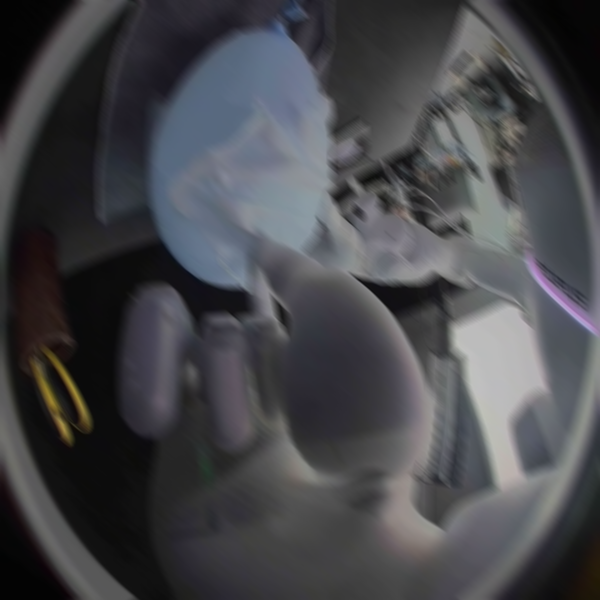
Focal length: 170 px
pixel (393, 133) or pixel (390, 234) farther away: pixel (393, 133)
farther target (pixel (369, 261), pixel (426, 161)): pixel (426, 161)
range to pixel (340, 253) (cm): 25.0
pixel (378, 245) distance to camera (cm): 25.2
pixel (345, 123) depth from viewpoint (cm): 25.3
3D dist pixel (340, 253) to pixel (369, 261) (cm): 7.2
